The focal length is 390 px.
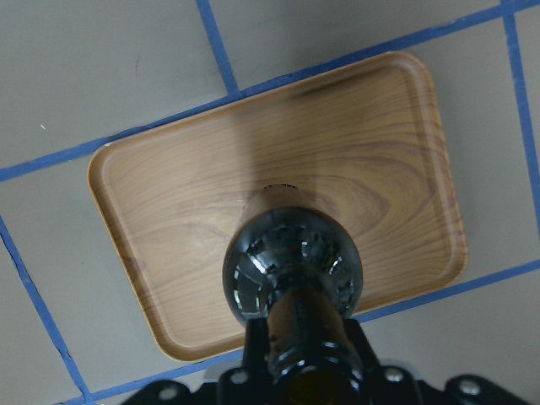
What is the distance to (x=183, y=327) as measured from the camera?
390 mm

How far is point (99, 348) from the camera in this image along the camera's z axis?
39.4 centimetres

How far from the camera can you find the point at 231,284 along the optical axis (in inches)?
8.03

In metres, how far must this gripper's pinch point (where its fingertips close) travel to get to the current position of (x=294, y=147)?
0.22

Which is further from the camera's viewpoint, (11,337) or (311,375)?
(11,337)

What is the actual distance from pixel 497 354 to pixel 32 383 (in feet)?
1.59

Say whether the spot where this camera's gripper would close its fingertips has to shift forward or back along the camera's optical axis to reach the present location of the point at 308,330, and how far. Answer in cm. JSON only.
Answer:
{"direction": "back", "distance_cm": 2.9}

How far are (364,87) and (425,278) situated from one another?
0.19 m

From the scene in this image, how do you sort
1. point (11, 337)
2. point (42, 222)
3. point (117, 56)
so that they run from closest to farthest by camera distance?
point (117, 56), point (42, 222), point (11, 337)

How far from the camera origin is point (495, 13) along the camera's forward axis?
0.33m

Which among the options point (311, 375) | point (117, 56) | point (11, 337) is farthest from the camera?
point (11, 337)

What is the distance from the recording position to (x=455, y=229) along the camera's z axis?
373mm

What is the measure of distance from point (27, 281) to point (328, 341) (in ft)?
1.17

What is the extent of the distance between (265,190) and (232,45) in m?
0.13

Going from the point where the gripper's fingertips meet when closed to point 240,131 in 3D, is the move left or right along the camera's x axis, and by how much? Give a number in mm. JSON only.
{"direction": "left", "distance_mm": 41}

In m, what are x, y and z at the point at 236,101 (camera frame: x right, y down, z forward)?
(-0.031, -0.089, 0.342)

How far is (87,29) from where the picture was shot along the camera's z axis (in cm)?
32.5

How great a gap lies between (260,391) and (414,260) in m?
0.31

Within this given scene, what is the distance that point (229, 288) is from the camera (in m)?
0.21

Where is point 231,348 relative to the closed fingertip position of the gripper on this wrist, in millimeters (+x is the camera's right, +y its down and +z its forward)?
(-54, 89, 236)

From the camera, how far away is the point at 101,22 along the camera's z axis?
1.064 ft

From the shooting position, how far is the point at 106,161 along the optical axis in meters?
0.35

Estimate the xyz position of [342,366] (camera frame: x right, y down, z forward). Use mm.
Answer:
(21, 49, 117)

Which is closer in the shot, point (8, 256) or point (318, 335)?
point (318, 335)

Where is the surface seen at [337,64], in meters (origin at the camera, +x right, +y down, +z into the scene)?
(0.057, -0.120, 0.337)

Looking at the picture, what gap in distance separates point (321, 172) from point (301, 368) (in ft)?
0.84

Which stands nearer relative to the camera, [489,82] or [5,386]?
[489,82]
